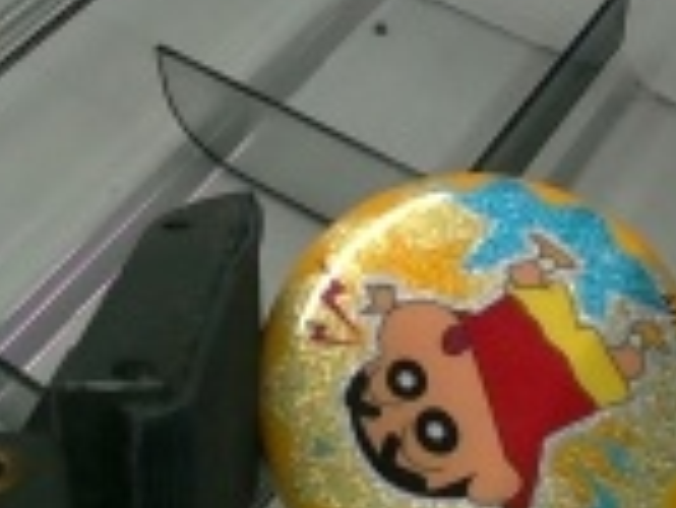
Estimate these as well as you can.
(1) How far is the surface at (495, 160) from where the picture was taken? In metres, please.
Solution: Approx. 0.173 m
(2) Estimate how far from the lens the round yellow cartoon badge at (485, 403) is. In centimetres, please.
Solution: Approx. 8.8 cm
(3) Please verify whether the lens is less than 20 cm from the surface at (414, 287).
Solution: Yep
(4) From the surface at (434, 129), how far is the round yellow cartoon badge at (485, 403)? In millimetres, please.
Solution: Approx. 124 mm
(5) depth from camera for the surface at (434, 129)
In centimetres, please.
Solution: Approx. 20.7 cm
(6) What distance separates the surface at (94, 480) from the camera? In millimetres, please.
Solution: Approx. 71 mm
